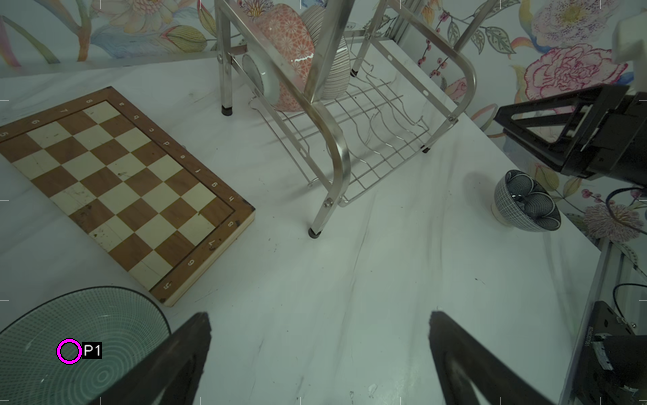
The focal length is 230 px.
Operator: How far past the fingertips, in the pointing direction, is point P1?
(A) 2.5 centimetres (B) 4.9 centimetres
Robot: (B) 4.9 centimetres
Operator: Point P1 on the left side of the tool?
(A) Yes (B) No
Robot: (A) Yes
